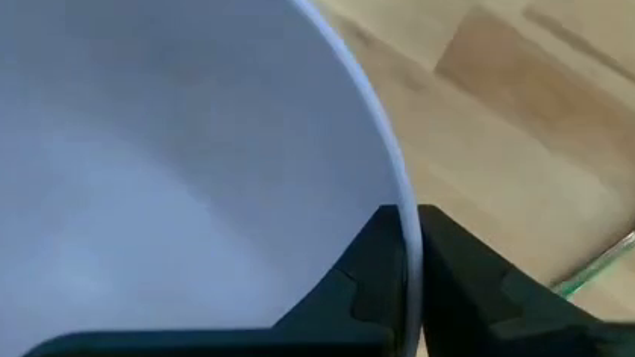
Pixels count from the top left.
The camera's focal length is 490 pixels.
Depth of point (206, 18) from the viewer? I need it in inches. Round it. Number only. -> 5
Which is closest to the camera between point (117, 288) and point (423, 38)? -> point (117, 288)
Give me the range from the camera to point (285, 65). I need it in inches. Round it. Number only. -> 4
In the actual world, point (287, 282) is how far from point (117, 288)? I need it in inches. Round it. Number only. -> 2
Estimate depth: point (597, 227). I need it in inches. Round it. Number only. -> 9
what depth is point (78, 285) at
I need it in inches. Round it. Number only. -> 6
